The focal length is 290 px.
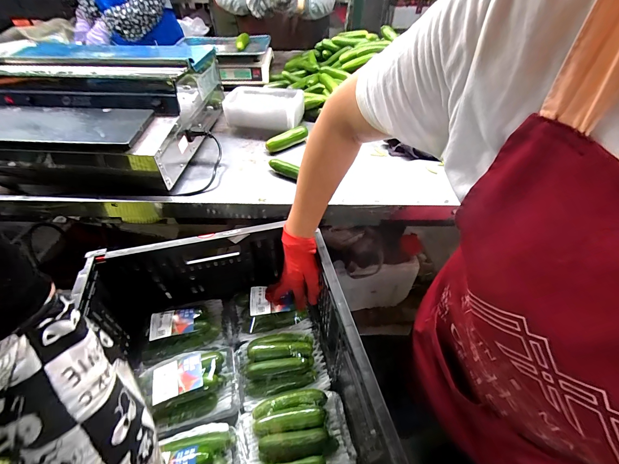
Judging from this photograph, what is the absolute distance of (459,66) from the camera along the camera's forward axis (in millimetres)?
210

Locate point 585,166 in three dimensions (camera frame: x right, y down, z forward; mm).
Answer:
(156, -37, 163)

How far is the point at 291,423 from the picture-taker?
17.59 inches

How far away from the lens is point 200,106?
2.240 ft

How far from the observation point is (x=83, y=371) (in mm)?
263

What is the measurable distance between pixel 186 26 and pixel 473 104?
7.809 feet

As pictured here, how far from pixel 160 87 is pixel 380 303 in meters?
0.896

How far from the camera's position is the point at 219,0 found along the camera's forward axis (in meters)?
1.072

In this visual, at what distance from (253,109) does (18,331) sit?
0.646 metres

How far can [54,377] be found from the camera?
0.246m

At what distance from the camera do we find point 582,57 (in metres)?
0.156

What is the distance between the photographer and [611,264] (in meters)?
0.159

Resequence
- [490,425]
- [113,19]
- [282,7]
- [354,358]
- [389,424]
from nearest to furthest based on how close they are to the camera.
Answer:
[389,424], [354,358], [490,425], [282,7], [113,19]

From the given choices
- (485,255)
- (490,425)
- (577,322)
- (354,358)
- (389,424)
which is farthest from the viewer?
(490,425)

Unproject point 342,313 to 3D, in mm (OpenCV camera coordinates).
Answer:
(47, 116, 408)

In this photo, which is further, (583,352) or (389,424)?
(389,424)

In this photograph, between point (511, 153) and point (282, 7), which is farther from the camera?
point (282, 7)

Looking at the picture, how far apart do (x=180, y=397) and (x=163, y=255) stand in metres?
0.236

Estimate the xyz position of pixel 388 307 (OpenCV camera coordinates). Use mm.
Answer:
(286, 274, 1042)

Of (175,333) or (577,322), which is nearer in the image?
(577,322)

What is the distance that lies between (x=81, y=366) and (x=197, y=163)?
1.712 ft

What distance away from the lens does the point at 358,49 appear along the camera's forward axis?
91.5 cm

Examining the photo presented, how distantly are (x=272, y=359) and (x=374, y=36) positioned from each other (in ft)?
3.354
